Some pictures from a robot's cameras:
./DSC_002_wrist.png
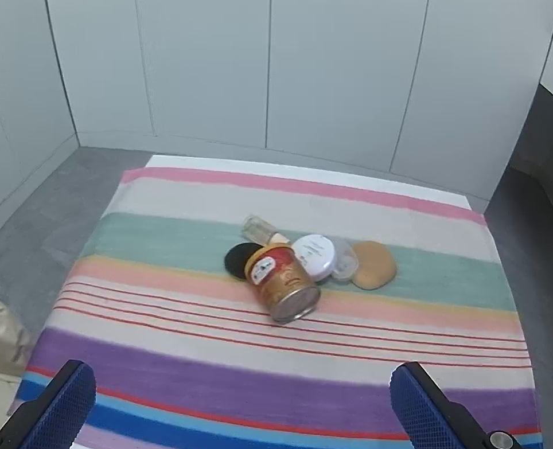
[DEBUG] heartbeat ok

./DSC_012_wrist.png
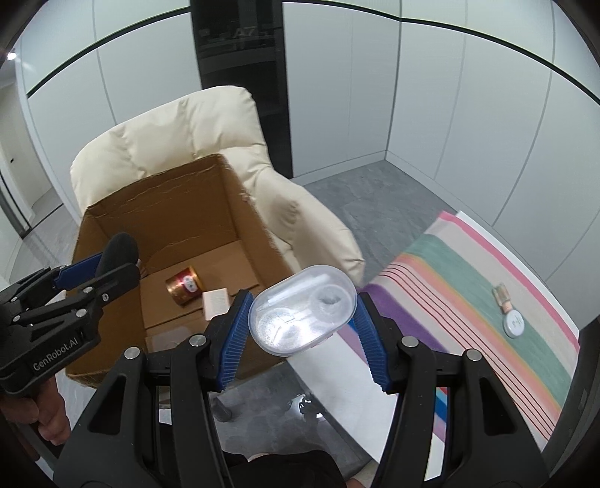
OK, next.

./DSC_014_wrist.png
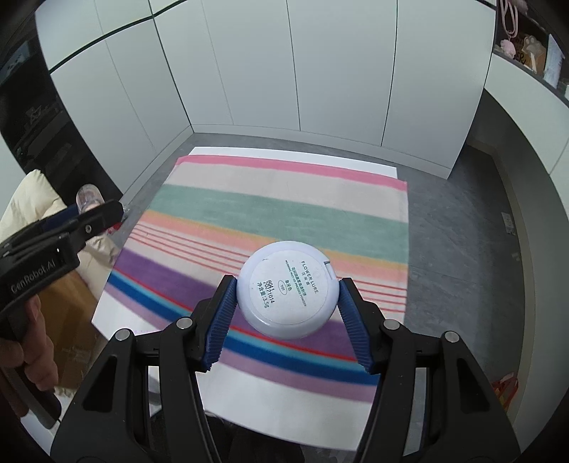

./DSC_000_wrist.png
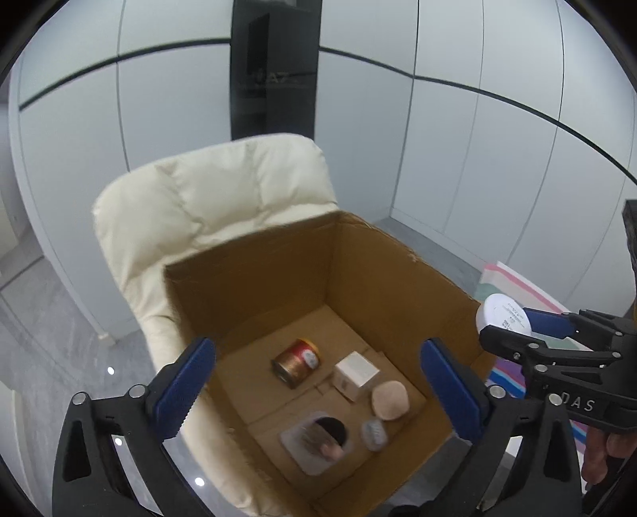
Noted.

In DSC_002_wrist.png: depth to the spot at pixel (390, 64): 1.002 meters
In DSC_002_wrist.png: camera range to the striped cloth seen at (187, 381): 0.295 meters
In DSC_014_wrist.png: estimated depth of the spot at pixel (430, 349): 0.057 meters
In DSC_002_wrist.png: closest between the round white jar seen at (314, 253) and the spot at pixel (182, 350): the spot at pixel (182, 350)
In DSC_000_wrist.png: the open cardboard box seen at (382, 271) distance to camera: 0.349 meters
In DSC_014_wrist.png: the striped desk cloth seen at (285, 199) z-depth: 0.421 meters
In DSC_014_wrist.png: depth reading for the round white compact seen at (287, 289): 0.108 meters
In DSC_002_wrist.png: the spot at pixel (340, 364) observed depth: 0.321 meters
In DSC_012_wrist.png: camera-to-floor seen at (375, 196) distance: 1.267 meters
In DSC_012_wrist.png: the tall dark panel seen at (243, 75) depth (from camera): 0.761 meters
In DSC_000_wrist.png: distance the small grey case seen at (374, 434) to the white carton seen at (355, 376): 0.102 meters
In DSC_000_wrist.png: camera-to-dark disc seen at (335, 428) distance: 0.277 meters
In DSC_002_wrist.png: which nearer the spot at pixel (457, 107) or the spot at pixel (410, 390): the spot at pixel (410, 390)
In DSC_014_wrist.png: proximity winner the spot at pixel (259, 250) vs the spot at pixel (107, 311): the spot at pixel (259, 250)
